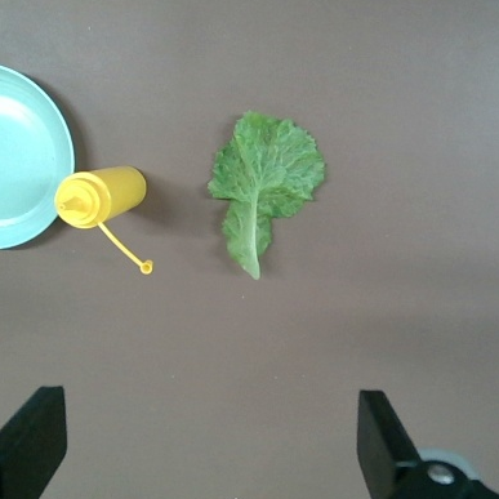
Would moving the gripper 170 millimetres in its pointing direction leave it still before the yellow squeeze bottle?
Yes

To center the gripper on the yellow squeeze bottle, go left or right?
Left

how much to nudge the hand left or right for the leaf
Right 33 millimetres

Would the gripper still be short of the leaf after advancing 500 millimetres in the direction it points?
No

